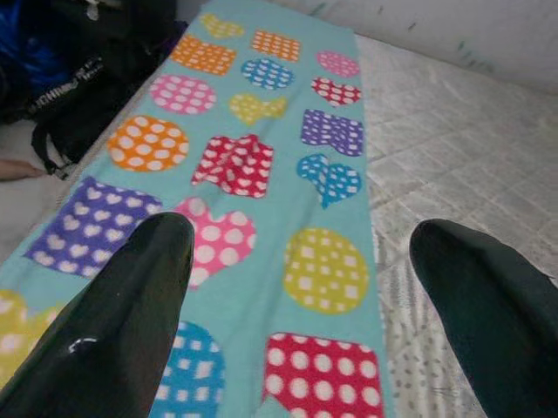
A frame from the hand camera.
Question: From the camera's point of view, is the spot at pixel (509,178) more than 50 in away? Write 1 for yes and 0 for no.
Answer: 0

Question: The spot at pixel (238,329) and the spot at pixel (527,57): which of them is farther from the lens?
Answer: spot at pixel (527,57)

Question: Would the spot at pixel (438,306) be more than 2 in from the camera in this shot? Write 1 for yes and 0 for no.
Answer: 1

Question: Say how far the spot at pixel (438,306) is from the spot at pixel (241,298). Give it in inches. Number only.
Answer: 8.8

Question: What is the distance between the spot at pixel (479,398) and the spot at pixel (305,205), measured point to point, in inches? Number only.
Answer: 12.6

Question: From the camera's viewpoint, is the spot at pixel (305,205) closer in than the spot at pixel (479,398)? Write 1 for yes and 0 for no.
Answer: 0

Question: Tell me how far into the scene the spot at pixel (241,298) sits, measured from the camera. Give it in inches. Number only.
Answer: 11.6

